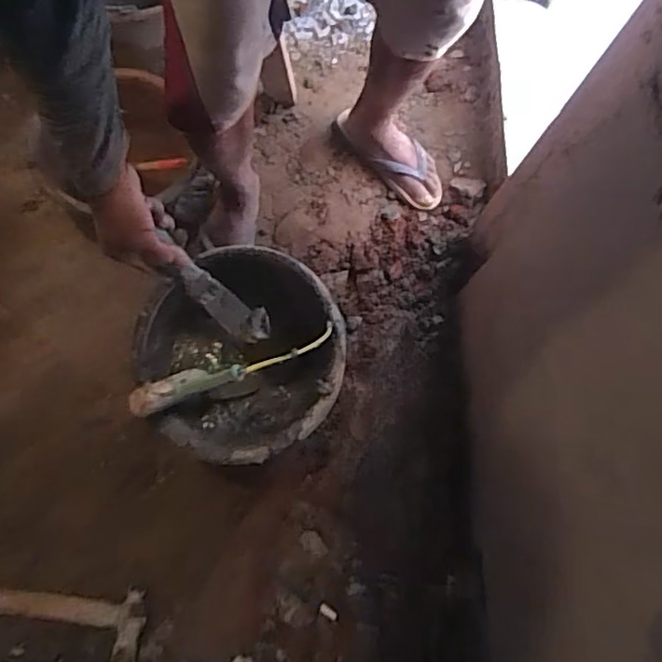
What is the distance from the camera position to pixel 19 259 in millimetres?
1055

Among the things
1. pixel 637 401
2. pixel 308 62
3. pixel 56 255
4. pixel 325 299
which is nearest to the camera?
pixel 637 401

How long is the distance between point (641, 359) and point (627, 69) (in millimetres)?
294

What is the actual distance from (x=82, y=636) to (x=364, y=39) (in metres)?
1.22

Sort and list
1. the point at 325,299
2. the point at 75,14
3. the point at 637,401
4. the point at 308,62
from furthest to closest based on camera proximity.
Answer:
1. the point at 308,62
2. the point at 325,299
3. the point at 637,401
4. the point at 75,14

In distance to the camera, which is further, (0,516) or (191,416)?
(0,516)

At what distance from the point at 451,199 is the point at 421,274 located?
0.542 feet

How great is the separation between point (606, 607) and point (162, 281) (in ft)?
2.05

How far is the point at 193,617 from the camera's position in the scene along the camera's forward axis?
0.93m

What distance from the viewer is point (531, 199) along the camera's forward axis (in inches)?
32.83

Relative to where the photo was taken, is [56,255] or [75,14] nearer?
[75,14]

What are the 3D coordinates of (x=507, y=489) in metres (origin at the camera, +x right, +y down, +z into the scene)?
(0.238, 0.210, 0.853)

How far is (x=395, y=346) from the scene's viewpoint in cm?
102.8

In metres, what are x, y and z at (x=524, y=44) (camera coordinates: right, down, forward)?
(0.346, -0.515, 1.051)

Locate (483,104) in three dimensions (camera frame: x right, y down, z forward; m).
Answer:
(0.308, -0.461, 1.201)

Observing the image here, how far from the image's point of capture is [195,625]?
0.93 metres

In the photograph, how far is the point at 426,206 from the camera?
44.32 inches

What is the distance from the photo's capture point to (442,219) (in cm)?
111.1

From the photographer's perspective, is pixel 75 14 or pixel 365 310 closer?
pixel 75 14

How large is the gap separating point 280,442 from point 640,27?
1.978 ft

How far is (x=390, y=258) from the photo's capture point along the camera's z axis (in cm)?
107.7

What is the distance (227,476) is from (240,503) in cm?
4.6

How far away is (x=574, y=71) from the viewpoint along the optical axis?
96.8 centimetres
